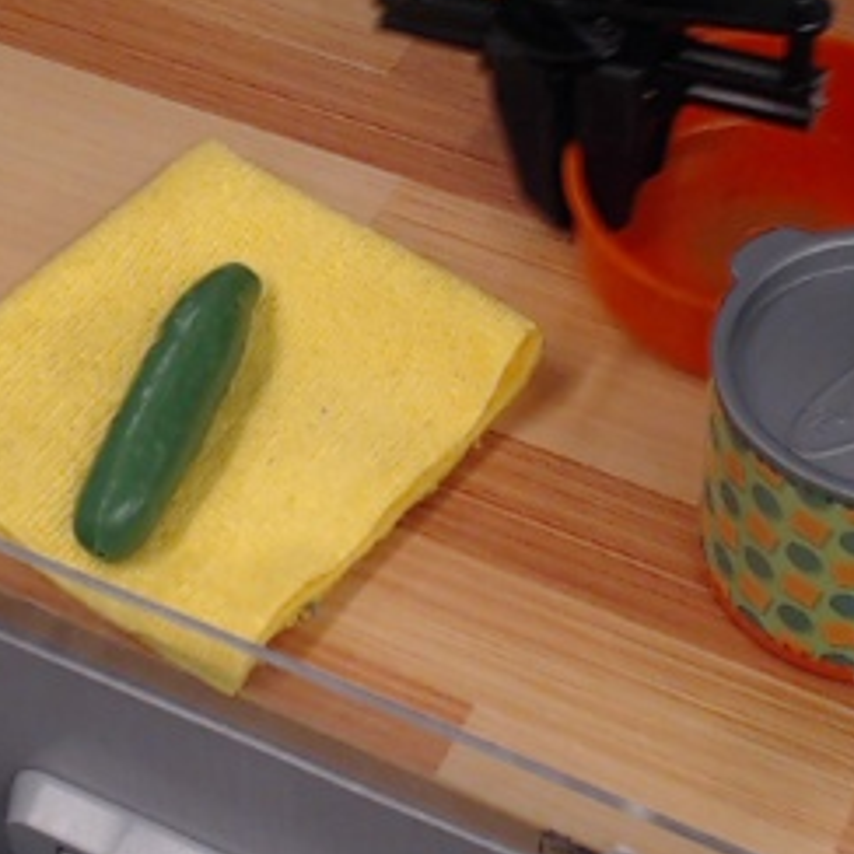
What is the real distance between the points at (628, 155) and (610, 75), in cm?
2.2
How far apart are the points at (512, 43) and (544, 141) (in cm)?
2.9
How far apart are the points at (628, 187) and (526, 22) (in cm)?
4.3
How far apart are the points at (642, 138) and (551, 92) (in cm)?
2.6
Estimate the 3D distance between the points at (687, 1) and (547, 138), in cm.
5.5
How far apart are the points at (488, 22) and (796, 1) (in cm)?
6.7
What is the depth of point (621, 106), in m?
0.451
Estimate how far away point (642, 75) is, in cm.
44.3
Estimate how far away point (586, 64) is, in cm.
46.1
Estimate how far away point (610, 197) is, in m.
0.472
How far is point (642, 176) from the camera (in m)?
0.465
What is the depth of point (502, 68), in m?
0.459
